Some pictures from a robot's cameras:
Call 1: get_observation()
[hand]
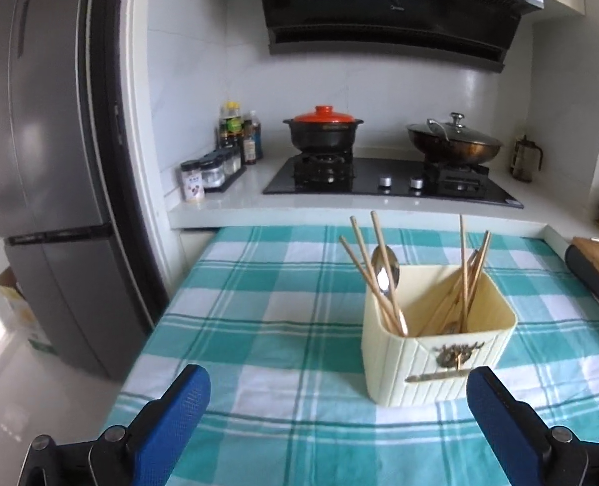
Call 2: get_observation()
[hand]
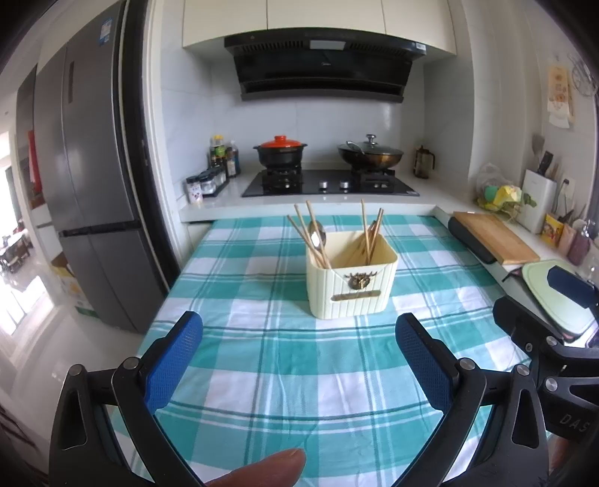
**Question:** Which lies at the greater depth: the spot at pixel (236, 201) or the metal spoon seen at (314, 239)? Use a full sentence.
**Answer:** Of the spot at pixel (236, 201) and the metal spoon seen at (314, 239), the one with the larger depth is the spot at pixel (236, 201).

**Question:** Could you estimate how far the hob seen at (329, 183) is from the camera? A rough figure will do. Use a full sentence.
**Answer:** The distance from the camera to the hob seen at (329, 183) is 102 centimetres.

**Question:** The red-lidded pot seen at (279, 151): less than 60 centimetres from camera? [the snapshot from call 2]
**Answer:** no

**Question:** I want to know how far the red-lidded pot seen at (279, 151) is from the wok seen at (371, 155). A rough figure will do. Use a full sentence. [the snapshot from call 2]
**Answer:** The Euclidean distance from the red-lidded pot seen at (279, 151) to the wok seen at (371, 155) measures 40 centimetres.

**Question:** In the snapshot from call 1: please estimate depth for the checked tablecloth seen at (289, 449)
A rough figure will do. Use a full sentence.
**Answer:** Looking through the camera, the checked tablecloth seen at (289, 449) is about 29 centimetres away.

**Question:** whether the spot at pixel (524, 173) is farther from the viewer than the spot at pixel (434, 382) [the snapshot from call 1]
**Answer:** yes

